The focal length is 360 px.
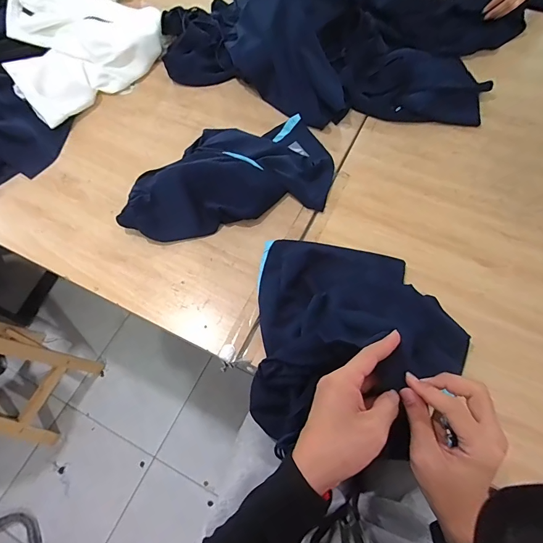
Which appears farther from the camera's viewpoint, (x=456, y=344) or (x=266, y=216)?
(x=266, y=216)

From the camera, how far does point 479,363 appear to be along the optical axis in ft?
1.938

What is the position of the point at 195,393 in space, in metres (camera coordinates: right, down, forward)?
(-0.296, 0.480, 1.407)

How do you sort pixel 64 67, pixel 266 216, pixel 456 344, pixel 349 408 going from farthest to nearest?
pixel 64 67 > pixel 266 216 > pixel 456 344 > pixel 349 408

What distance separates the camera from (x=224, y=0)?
3.549 feet

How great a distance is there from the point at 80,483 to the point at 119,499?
0.156 m

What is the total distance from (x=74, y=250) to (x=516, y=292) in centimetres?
84.5

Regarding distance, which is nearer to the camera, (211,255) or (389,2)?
(211,255)

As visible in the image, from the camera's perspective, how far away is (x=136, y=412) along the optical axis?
4.556 ft

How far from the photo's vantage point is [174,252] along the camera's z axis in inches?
28.18

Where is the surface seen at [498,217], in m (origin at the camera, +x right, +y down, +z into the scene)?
(0.453, -0.108, 0.719)

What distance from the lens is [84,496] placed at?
1.263 m

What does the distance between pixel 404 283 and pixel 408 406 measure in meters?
0.317

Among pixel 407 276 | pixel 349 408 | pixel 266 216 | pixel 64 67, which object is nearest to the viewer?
pixel 349 408

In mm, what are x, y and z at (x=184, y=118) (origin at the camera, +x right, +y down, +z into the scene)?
(-212, -374, 880)

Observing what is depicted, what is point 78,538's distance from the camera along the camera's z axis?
3.971 feet

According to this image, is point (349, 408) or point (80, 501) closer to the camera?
point (349, 408)

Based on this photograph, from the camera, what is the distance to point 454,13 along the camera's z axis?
100.0 centimetres

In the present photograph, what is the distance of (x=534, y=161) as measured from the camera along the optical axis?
0.769m

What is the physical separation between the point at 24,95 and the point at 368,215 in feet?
2.767

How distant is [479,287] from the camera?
65.2 cm

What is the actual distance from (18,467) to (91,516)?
1.307ft

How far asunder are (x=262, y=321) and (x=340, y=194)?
1.066 feet
